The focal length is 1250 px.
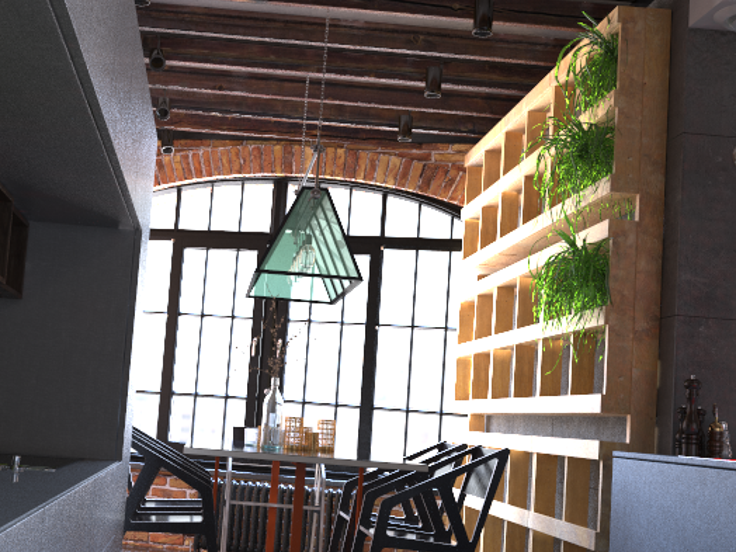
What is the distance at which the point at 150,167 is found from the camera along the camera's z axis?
13.3 feet

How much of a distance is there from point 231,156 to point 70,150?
533 centimetres

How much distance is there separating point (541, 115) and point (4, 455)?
356 centimetres

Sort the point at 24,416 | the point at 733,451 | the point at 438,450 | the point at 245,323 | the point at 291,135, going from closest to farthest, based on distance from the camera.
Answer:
the point at 24,416 → the point at 733,451 → the point at 438,450 → the point at 291,135 → the point at 245,323

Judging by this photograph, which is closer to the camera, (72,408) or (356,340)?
(72,408)

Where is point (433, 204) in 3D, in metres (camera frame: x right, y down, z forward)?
(0.40, -0.45, 7.84)

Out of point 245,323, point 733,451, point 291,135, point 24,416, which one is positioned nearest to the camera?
point 24,416

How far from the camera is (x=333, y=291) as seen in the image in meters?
6.19

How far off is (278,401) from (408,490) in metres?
0.72

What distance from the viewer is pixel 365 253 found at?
7.92 meters

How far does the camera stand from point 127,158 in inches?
119

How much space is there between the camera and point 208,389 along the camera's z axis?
146 ft

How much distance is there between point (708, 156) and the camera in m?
4.67

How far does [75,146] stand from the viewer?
2673 mm

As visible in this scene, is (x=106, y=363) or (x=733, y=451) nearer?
(x=106, y=363)

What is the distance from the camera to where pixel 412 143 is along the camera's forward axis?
7.86m

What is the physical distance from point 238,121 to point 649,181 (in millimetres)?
3534

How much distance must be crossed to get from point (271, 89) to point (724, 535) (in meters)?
3.97

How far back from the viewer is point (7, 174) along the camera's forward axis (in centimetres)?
305

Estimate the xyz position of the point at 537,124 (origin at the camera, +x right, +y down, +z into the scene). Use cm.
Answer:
(83, -75, 622)

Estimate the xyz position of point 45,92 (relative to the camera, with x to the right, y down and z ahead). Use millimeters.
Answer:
(-582, -333, 2212)

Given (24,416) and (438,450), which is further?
(438,450)

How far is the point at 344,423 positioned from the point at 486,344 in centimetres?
3862
